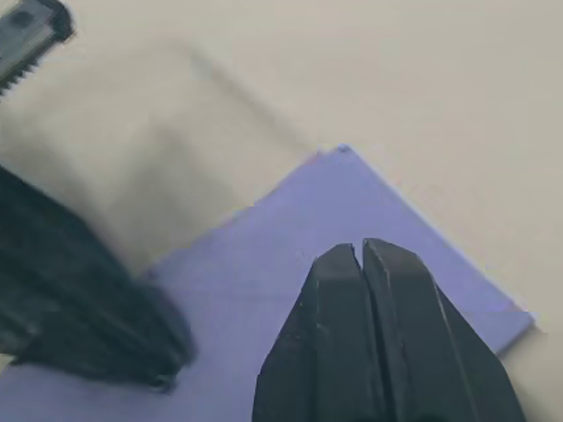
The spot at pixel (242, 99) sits 7 inches from the camera.
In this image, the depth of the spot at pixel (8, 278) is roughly 5 inches.
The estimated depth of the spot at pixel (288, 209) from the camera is 5 inches.
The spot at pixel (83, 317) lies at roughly 4 inches from the camera.
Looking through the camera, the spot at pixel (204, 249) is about 5 inches away.
